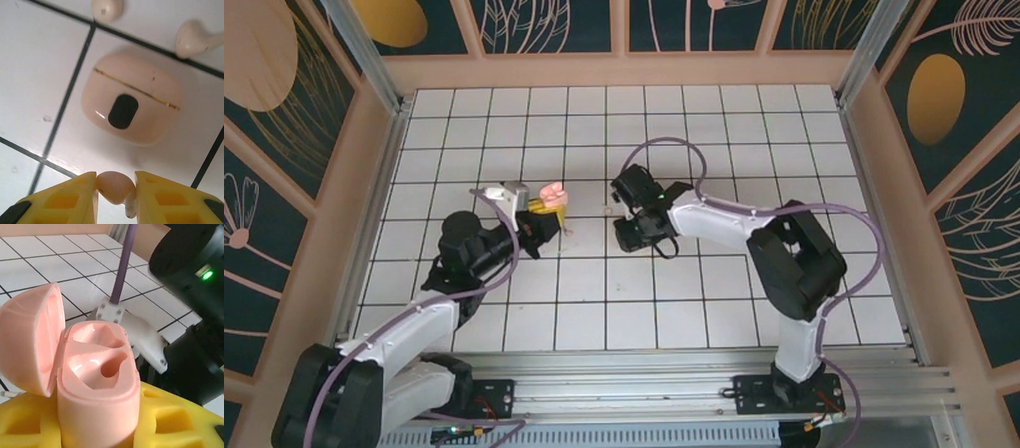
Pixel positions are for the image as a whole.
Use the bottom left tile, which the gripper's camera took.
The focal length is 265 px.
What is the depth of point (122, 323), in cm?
22.5
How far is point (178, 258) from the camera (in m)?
0.167
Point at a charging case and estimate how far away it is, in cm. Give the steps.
Position in the image: (93, 369)
Edges: (16, 296), (132, 434)
Span in pixels = √((132 - 16)² + (434 - 296)²) = 180 px
Actual span ≈ 4.6 cm
Distance from the camera = focal length · actual span / span in pixels = 265 · 4.6 / 180 = 6.8 cm
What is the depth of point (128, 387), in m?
0.061
